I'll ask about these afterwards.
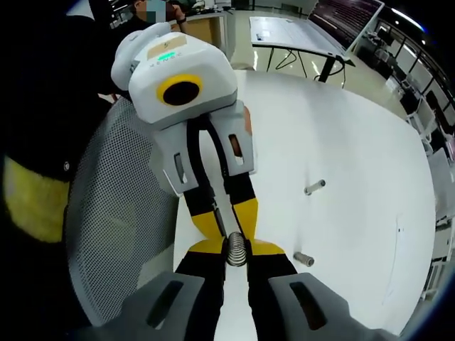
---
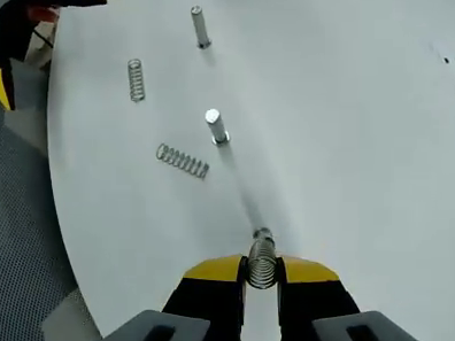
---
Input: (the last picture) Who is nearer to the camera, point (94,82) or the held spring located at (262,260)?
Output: the held spring located at (262,260)
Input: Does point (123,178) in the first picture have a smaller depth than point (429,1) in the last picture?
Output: yes
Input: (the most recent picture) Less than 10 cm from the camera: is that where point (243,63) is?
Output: no
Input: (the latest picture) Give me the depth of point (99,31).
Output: about 28.3 cm
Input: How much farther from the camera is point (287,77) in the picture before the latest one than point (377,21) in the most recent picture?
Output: 13.2 cm
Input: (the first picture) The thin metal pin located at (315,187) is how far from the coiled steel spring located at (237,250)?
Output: about 17.9 cm
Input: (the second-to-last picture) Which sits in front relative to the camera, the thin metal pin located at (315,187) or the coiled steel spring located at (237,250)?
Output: the coiled steel spring
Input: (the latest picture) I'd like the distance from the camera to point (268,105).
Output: about 24.0 cm
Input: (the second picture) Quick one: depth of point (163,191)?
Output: about 23.5 cm
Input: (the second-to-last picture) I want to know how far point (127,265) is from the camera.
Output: about 17.3 cm
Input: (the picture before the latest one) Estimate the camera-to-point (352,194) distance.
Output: about 25.3 cm
